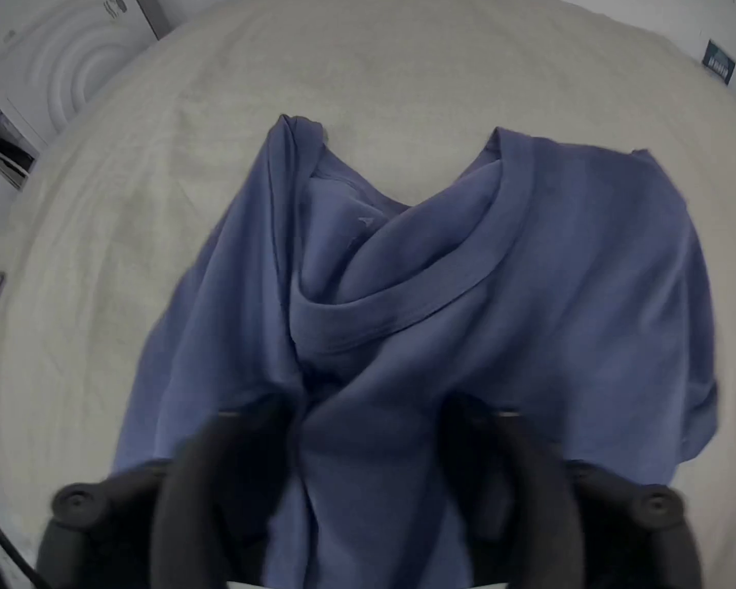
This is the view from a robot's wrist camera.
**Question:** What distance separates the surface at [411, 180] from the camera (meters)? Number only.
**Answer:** 0.141

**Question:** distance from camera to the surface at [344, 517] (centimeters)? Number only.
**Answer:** 11.3

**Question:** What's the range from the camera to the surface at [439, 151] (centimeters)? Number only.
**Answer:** 14.6

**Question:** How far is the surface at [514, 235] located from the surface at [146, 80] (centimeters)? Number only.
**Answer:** 53.3

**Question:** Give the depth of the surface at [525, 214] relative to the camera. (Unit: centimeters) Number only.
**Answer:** 14.9

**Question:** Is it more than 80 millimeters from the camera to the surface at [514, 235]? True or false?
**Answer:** True

